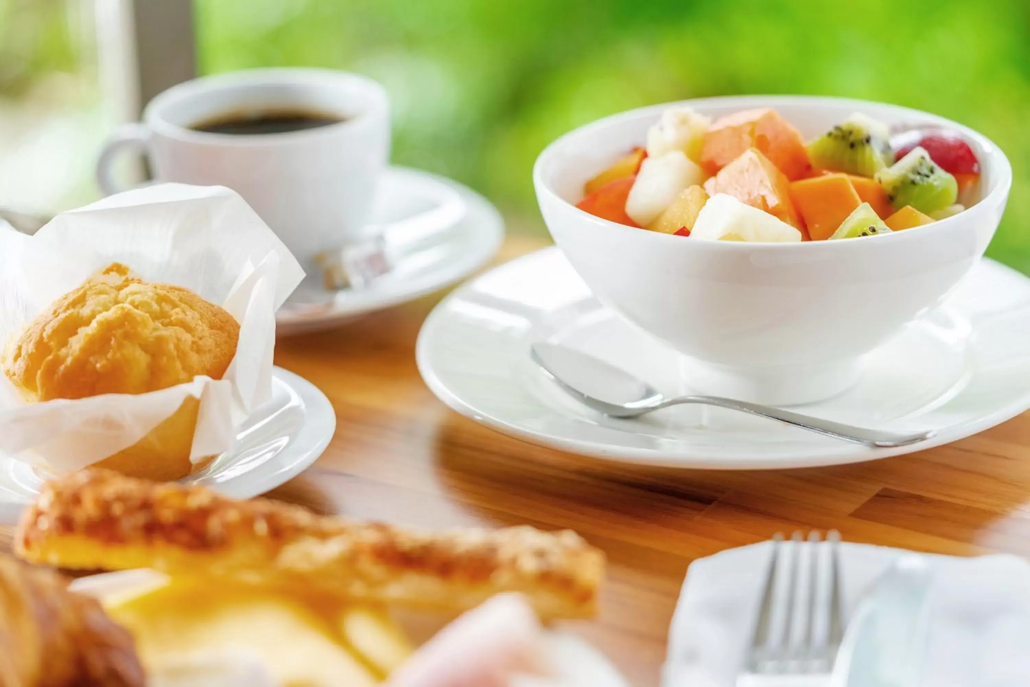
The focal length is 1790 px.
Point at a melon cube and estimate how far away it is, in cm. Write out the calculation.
Pixel: (740, 223)
Edge pixels: (697, 216), (800, 233)
Size in the image = sqrt((800 - 697)**2 + (233 - 216)**2) = 104 px
Real size ~ 3.0 cm
Distance = focal length * real size / size in the image = 1790 * 3.0 / 104 = 51.6 cm
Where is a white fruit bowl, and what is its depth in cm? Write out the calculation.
Pixel: (764, 285)
Edge pixels: (554, 240), (958, 277)
Size in the image = sqrt((958 - 554)**2 + (277 - 240)**2) = 406 px
Real size ~ 11.8 cm
Distance = focal length * real size / size in the image = 1790 * 11.8 / 406 = 52.0 cm
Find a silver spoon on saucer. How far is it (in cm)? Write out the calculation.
Pixel: (646, 397)
Edge pixels: (535, 360), (927, 438)
Size in the image = sqrt((927 - 535)**2 + (438 - 360)**2) = 400 px
Real size ~ 12.1 cm
Distance = focal length * real size / size in the image = 1790 * 12.1 / 400 = 54.1 cm
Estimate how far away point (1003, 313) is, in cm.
58.2
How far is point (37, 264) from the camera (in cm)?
53.3
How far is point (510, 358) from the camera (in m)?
0.58
